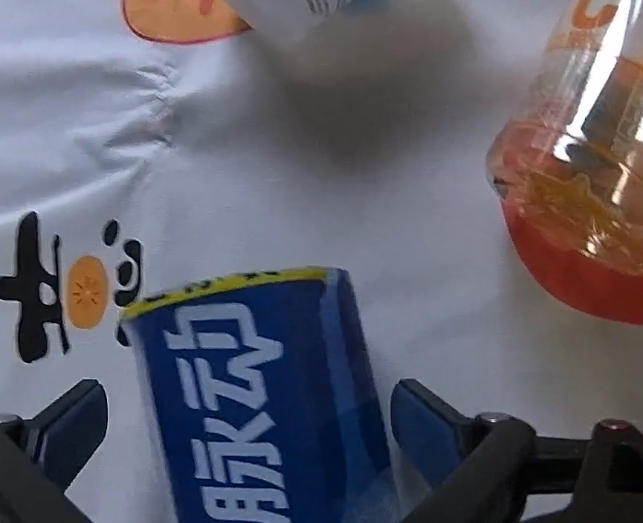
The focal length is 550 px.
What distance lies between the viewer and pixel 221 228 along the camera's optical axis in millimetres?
189

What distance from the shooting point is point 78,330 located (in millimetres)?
191

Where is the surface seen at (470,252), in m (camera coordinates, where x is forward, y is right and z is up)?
(0.177, 0.049, 0.003)

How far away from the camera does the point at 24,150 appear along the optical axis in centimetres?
20.7

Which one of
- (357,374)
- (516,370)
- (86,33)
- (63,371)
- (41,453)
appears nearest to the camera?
(41,453)

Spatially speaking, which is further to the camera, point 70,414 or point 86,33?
point 86,33

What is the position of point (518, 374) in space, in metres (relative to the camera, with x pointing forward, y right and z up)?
(0.168, 0.064, -0.036)

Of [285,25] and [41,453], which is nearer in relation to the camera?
[41,453]

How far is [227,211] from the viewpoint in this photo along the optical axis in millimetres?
189

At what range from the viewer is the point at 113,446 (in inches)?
7.15

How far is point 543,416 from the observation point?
0.165 metres

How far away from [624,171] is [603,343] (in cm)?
6.7

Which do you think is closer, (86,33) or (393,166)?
(393,166)

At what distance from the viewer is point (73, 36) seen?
0.702 feet

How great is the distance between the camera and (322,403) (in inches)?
4.30

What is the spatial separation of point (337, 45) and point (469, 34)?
50 millimetres

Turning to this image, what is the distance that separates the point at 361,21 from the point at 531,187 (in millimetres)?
94

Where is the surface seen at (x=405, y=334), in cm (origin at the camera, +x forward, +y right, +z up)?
(17.5, 2.7, -2.3)

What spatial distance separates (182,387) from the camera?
4.50 inches

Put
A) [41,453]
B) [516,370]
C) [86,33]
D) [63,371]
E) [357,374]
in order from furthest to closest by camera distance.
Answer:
[86,33] → [63,371] → [516,370] → [357,374] → [41,453]

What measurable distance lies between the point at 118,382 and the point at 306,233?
0.279 feet

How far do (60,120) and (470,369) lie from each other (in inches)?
7.23

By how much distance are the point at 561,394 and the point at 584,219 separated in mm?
56
